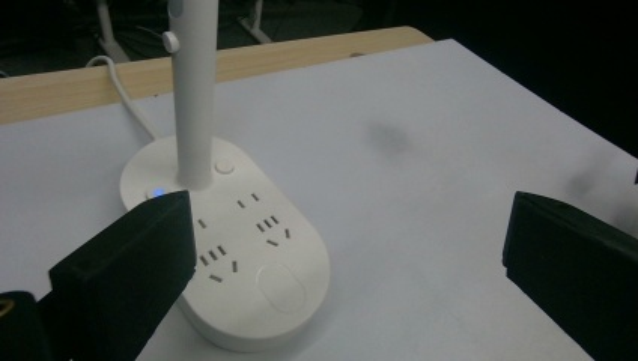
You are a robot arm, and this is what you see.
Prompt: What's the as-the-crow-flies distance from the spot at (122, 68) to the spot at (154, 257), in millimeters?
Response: roughly 394 mm

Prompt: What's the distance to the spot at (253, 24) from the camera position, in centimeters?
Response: Somewhere near 189.2 cm.

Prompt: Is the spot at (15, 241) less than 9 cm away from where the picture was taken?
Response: No.

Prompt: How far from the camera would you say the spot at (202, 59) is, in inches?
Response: The spot at (202, 59) sits about 6.5 in away.

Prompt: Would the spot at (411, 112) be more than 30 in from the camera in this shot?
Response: No.

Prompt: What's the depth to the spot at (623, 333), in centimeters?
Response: 6.2 cm from the camera.

